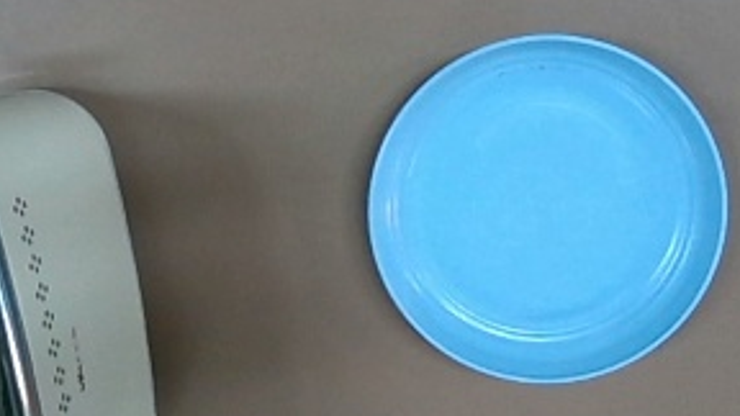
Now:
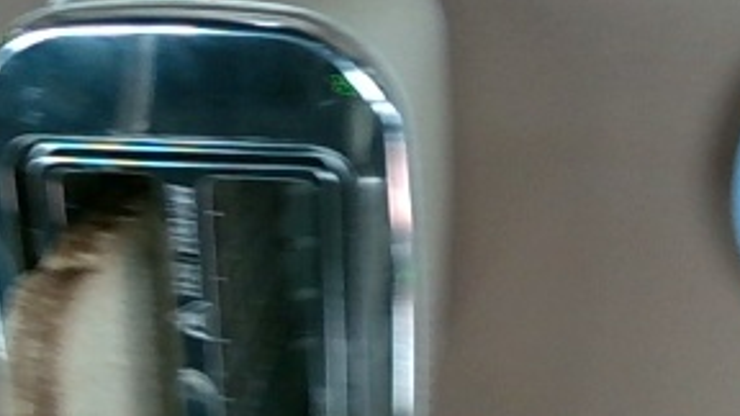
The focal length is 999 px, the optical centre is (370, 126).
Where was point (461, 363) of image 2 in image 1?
out of view
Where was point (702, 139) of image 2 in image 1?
[347, 211]
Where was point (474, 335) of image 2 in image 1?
[194, 413]
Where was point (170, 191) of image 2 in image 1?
out of view
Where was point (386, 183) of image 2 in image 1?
out of view
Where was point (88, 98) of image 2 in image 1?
out of view
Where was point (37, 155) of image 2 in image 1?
out of view
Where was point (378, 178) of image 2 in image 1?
out of view
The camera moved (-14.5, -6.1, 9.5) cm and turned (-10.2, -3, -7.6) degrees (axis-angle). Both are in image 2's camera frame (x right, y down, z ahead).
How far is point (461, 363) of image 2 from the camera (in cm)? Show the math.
Same point in image 1: out of view, so can't triangulate
Depth ≈ 54.2 cm
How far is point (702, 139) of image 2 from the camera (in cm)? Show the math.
Same point in image 1: (347, 211)
Lens distortion: small
Corrected for the turn = (347, 211) rotated by (10.2, 3, 7.6) degrees = (400, 33)
Parallax in x = 400 - 702 = -302 px
Pixels from centre = 400 - 370 = 30 px
Depth = (focal length × move right - pixels from centre × move ahead) / parallax = (999 × (-14.5) - 30 × 9.5) / (-302) = (-14485.5 - 285) / (-302) = -14770.5 / (-302) = 48.9 cm
